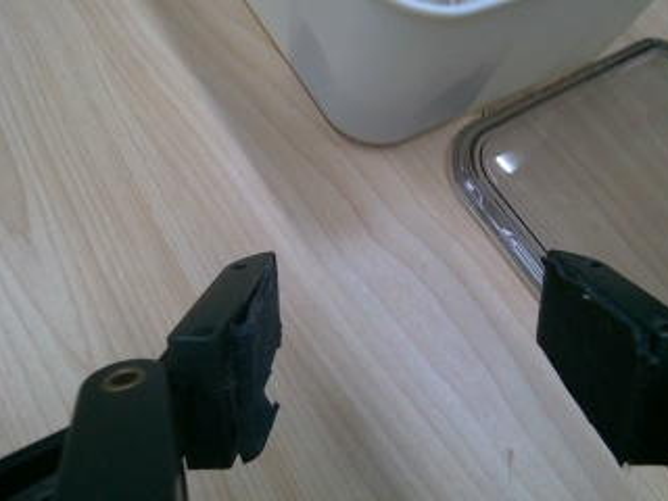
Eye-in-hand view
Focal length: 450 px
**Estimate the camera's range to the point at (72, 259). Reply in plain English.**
The camera sees the point at (72, 259) at a depth of 6.3 inches.

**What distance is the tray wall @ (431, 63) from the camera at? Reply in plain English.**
Looking through the camera, the tray wall @ (431, 63) is about 5.9 inches away.

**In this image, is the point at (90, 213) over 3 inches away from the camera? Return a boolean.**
true

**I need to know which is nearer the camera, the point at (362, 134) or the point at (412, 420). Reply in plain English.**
Of the point at (412, 420) and the point at (362, 134), the one nearer the lens is the point at (412, 420).

